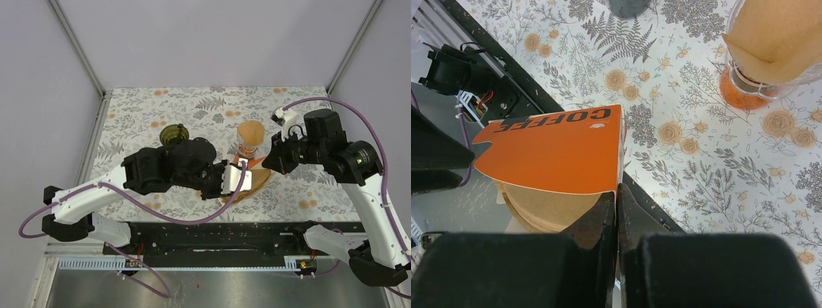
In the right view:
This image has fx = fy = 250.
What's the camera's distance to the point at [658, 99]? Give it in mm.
Its depth is about 458 millimeters.
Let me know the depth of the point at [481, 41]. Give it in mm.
Around 591 millimeters.
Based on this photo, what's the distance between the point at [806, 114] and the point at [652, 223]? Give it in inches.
About 16.5 inches.
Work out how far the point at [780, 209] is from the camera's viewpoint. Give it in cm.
Roughly 39.9 centimeters from the viewpoint.
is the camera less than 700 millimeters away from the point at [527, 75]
Yep
